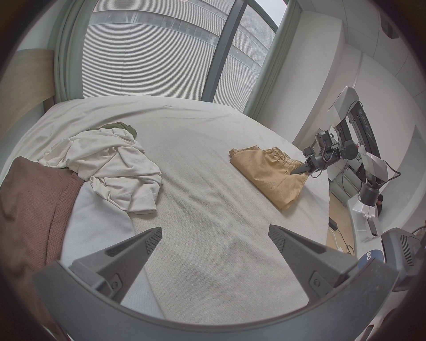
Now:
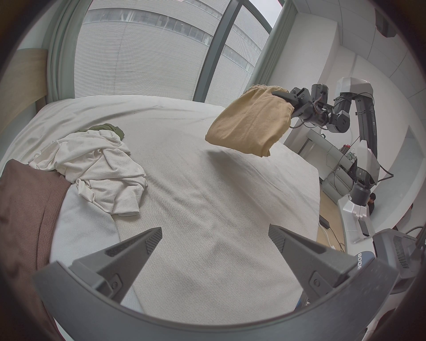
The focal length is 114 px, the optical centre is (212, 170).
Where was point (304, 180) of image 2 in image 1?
[314, 180]
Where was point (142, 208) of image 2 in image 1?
[159, 206]
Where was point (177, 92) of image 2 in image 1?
[185, 92]
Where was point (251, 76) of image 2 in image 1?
[259, 76]
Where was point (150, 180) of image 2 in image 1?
[165, 178]
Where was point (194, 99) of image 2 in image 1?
[201, 99]
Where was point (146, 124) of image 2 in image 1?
[158, 124]
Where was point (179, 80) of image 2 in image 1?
[187, 81]
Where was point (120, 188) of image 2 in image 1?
[136, 186]
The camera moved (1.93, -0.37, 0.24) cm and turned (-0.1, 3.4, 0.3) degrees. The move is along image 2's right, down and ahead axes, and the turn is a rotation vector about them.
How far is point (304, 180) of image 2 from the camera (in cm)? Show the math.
Match in image 1: (314, 180)
Lens distortion: too large to triangulate
Depth ≈ 52.3 cm
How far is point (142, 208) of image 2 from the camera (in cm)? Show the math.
Match in image 1: (159, 206)
Lens distortion: too large to triangulate
Depth ≈ 18.1 cm
